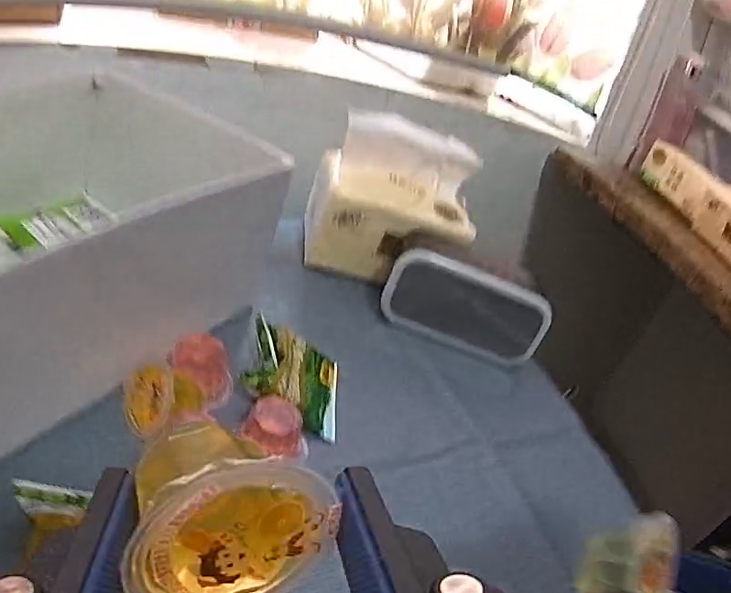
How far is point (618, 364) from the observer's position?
140.1 cm

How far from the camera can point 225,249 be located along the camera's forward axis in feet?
1.10

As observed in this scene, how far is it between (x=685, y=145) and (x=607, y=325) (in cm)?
49.7

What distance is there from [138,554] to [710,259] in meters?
0.77

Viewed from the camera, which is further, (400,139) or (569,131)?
(569,131)

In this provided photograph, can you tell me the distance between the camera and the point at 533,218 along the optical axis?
86.5 cm

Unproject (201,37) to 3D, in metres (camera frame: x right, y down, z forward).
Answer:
(-0.165, -0.287, 0.552)

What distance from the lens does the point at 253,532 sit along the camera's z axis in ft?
0.34

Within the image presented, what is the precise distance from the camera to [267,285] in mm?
446

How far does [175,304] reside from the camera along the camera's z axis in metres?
0.32

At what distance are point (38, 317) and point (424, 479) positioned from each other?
0.24 metres

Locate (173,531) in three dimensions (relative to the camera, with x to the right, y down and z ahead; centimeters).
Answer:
(-3.5, 4.5, 9.6)

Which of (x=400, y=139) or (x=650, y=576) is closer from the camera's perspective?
(x=650, y=576)

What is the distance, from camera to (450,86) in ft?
2.40

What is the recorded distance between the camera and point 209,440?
0.11 meters

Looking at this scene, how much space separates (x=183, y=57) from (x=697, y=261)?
626 mm

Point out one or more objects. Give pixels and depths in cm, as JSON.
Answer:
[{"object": "white bin", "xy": [28, 263], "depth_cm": 19.2}, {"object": "yellow jelly cup", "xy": [230, 551], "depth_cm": 10.3}]

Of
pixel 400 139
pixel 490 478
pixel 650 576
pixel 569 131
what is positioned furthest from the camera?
pixel 569 131
